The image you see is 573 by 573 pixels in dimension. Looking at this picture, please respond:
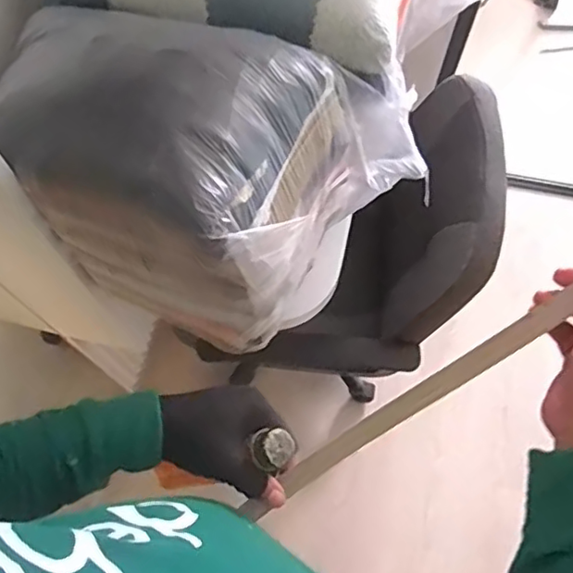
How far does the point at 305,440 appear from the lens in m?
1.540

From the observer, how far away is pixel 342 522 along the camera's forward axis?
1473 mm

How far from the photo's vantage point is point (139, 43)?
0.520 metres

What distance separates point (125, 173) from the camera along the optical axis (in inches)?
19.25

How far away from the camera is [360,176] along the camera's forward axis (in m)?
0.659

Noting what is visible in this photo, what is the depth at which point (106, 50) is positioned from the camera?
512 millimetres

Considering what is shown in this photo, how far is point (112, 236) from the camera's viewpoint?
550 mm

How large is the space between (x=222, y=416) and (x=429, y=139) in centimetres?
67.6

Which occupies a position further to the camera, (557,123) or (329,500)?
(557,123)

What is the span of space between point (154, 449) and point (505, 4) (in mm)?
2006

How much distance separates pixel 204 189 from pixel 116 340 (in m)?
0.654

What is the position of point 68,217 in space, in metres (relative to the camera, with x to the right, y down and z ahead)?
(-0.211, -0.067, 0.556)

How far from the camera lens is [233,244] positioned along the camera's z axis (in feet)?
1.604

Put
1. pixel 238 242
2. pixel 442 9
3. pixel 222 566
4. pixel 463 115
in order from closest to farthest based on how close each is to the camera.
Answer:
pixel 222 566 < pixel 238 242 < pixel 442 9 < pixel 463 115

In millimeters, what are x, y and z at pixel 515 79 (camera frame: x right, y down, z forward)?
(761, -694, 1945)

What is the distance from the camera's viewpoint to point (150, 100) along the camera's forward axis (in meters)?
0.484

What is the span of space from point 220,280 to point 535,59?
1816 mm

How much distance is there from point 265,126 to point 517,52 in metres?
1.767

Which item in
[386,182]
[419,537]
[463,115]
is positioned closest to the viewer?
[386,182]

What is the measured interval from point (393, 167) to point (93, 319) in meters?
0.611

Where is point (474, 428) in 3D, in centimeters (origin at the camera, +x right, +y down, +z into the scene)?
(44.9, 33.7, 144.9)

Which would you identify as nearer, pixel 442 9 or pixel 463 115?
pixel 442 9
